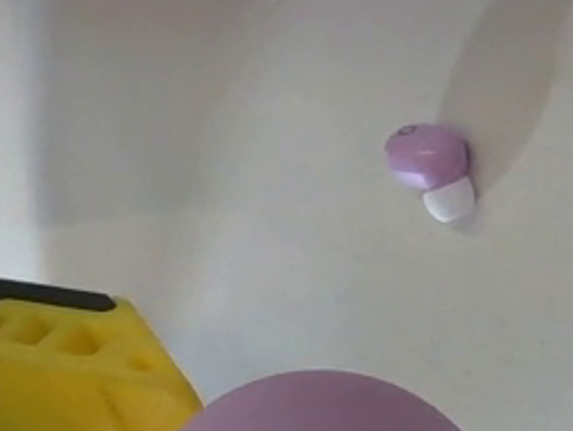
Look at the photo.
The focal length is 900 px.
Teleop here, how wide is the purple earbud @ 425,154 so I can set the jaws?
1.6 centimeters
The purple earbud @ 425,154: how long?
2.5 centimeters
